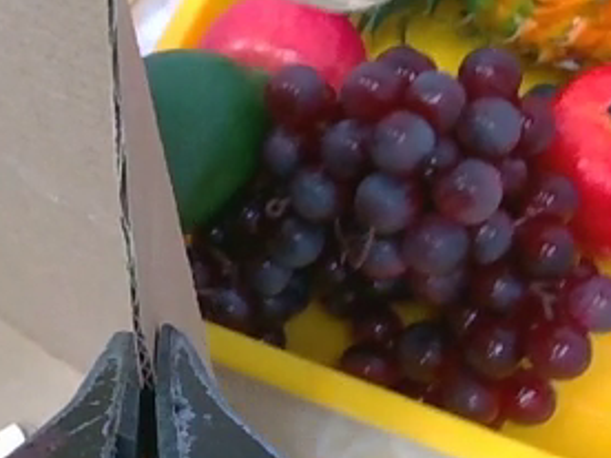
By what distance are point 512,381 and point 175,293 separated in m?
0.193

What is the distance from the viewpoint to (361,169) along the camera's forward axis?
0.292 meters

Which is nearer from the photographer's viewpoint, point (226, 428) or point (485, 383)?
point (226, 428)

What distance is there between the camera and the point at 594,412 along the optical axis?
13.52 inches

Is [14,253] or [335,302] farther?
[335,302]

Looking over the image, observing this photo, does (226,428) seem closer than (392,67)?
Yes

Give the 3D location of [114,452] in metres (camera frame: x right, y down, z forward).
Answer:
(-0.021, 0.024, 0.092)

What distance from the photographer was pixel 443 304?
12.56 inches

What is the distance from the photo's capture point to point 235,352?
1.003ft

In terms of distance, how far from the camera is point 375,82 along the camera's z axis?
0.288m

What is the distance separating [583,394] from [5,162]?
0.239 m

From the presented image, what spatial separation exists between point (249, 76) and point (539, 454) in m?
0.161

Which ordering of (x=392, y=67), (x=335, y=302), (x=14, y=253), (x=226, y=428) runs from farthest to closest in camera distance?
(x=335, y=302), (x=392, y=67), (x=14, y=253), (x=226, y=428)

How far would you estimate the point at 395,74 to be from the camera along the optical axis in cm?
29.0

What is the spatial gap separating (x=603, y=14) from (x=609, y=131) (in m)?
0.050

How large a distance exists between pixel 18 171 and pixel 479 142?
5.84 inches

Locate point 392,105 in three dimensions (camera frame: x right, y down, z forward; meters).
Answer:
(0.027, -0.040, 0.287)

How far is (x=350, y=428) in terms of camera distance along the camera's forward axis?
352 millimetres

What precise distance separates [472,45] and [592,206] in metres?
0.108

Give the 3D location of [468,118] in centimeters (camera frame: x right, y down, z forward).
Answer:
(5.1, -3.6, 29.0)

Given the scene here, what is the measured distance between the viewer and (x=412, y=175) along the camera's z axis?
282 mm

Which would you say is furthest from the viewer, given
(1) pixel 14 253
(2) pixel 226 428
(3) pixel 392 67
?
(3) pixel 392 67

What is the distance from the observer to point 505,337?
1.003 ft
